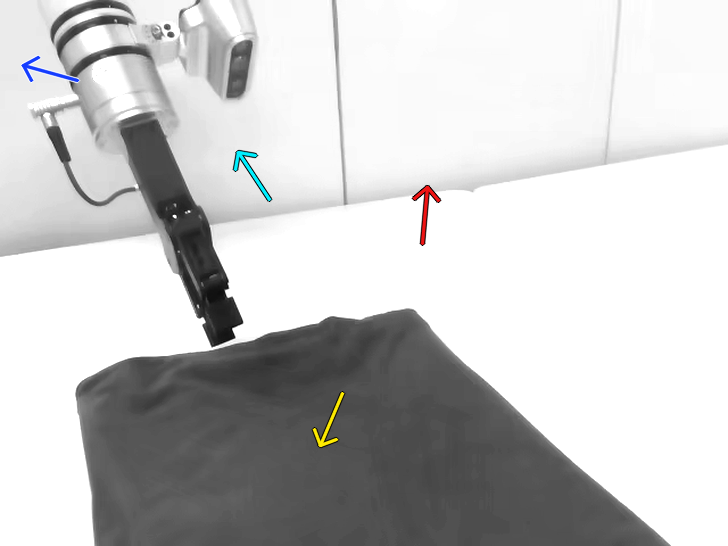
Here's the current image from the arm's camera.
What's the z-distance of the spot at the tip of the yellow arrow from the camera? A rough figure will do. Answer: That's 381 mm.
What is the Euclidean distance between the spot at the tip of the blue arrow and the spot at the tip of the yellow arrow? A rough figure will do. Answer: roughly 531 mm
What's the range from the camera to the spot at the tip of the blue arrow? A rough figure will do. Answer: Its depth is about 686 mm.
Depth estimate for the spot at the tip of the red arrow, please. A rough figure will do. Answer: It's about 893 mm away.
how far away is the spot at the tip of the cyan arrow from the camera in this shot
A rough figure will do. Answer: That's 799 mm.
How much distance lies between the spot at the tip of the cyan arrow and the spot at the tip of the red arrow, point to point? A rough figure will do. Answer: They're about 246 mm apart.
